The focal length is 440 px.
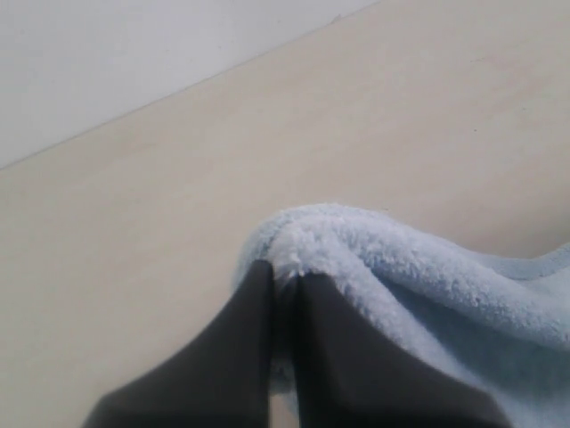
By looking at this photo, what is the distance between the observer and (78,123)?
73.0cm

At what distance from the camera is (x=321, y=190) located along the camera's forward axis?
580 millimetres

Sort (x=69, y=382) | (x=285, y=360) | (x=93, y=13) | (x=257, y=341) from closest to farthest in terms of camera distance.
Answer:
(x=257, y=341) < (x=285, y=360) < (x=69, y=382) < (x=93, y=13)

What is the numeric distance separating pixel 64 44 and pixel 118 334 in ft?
1.35

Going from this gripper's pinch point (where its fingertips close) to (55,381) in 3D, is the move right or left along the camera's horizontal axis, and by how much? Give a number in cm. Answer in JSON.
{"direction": "left", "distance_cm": 25.8}

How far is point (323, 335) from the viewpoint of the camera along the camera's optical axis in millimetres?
77

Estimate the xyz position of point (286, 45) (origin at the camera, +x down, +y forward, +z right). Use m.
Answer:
(-0.263, 0.782, 0.005)

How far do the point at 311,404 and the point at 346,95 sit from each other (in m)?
0.64

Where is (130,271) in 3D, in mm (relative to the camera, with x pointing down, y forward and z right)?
(99, 565, -196)

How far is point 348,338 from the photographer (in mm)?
76

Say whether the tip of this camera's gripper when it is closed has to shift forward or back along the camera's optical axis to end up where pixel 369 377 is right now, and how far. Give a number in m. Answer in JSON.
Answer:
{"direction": "back", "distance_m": 0.058}

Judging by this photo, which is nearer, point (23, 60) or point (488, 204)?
point (488, 204)

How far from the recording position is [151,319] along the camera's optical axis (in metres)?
0.52

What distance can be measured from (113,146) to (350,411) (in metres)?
0.73

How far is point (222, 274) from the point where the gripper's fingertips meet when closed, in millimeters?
428

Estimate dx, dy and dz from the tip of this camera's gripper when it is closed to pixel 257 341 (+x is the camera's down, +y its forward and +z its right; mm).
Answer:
(-7, -45, -6)

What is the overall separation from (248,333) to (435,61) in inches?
27.25

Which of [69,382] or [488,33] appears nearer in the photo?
[69,382]

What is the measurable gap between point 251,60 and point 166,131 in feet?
0.66

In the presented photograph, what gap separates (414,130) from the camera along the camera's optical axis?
0.61 m

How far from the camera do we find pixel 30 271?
59.7 centimetres

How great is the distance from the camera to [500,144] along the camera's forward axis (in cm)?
56.9

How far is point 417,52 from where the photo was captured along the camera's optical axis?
27.74 inches

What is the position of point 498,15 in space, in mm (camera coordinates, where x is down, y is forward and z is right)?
(-289, 718, 348)

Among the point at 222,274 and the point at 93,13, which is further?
the point at 93,13

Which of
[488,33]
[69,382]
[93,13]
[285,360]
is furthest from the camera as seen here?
[488,33]

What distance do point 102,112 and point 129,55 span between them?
0.11m
